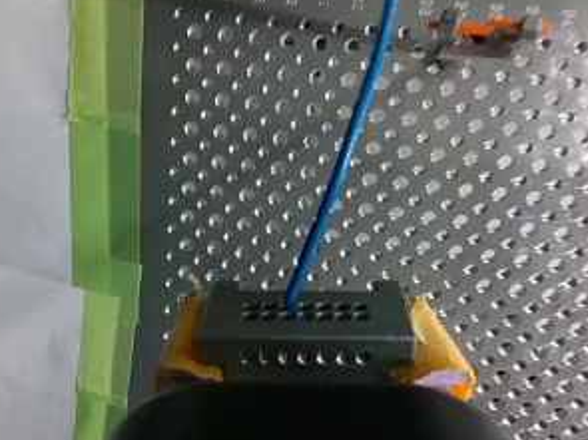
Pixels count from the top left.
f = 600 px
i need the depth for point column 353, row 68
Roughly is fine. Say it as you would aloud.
Three hundred seventy millimetres.
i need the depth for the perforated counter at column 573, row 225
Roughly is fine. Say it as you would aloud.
Three hundred sixty-seven millimetres.
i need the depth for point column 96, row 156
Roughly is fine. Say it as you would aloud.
Four hundred eleven millimetres.
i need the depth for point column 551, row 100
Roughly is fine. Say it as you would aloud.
Three hundred fifty-six millimetres.
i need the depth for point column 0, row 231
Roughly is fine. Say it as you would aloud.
Four hundred thirty-nine millimetres.
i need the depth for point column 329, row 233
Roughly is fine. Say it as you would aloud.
Three hundred ninety-seven millimetres.
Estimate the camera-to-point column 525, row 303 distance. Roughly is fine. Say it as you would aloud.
Three hundred eighty-two millimetres.
